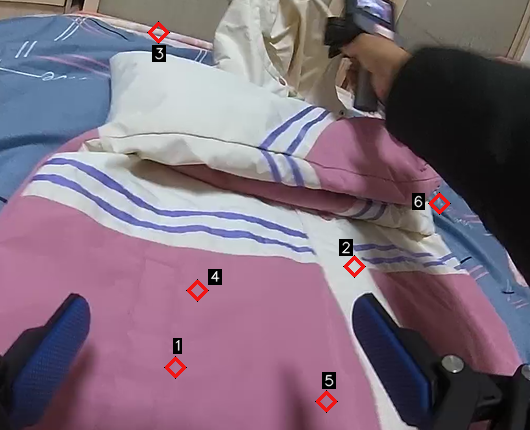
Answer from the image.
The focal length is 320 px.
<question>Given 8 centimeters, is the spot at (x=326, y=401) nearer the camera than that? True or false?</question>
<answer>false</answer>
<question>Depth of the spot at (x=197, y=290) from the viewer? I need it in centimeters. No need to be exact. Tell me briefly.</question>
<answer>About 19 centimeters from the camera.</answer>
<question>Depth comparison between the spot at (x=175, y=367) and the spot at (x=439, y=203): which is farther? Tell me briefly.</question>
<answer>the spot at (x=439, y=203)</answer>
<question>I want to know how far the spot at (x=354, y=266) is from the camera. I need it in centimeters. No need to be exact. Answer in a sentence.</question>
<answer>I'd estimate 30 centimeters.</answer>
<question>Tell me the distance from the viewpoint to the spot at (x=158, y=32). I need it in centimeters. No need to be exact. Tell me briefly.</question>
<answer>80 centimeters or so.</answer>
